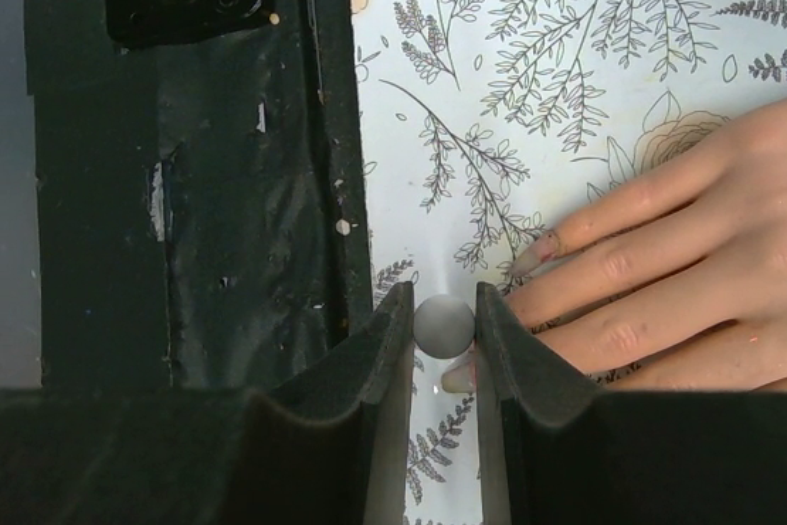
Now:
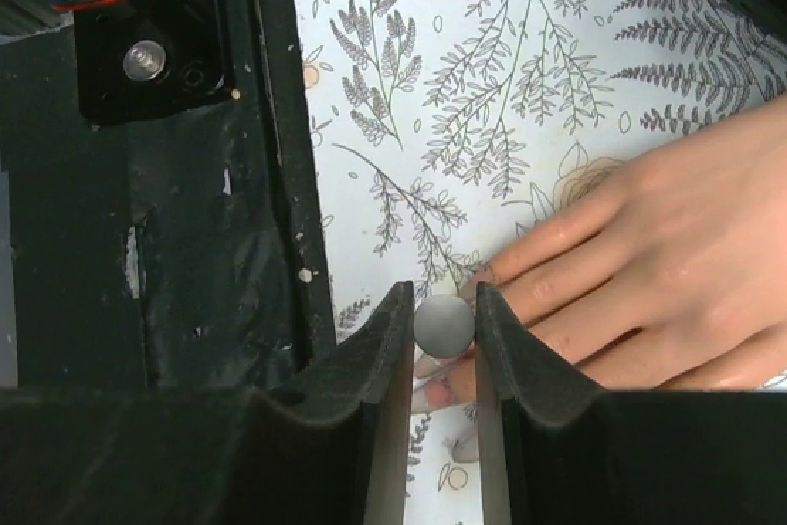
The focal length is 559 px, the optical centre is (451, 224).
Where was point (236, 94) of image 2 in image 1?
[274, 18]
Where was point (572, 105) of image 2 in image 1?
[665, 45]
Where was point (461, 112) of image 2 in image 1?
[531, 49]
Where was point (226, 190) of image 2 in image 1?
[260, 127]
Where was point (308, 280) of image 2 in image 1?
[346, 232]
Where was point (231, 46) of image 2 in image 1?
out of view
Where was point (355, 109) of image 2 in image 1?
[407, 41]
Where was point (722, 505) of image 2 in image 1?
on the gripper
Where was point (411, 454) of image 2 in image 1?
[449, 437]
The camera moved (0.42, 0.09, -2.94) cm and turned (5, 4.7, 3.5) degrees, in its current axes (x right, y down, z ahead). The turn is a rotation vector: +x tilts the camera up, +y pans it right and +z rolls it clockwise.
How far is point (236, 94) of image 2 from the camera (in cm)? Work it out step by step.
Match in image 1: (274, 18)
Lens distortion: small
With the camera's turn undone = (274, 18) rotated by (-5, -4.7, -3.5) degrees = (217, 79)
Parallax in x = 217 - 236 = -19 px
Pixels from centre = 217 - 451 = -234 px
Depth = (focal length * move right - pixels from centre * move ahead) / parallax = (559 * 0.42 - (-234) * (-2.94)) / (-19) = (234.78 - 687.96) / (-19) = -453.18 / (-19) = 23.9 cm
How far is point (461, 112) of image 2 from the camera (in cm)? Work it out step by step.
Match in image 1: (531, 49)
Lens distortion: small
With the camera's turn undone = (531, 49) rotated by (-5, -4.7, -3.5) degrees = (474, 99)
Parallax in x = 474 - 461 = 13 px
Pixels from centre = 474 - 451 = 23 px
Depth = (focal length * move right - pixels from centre * move ahead) / parallax = (559 * 0.42 - 23 * (-2.94)) / 13 = (234.78 - (-67.62)) / 13 = 302.4 / 13 = 23.3 cm
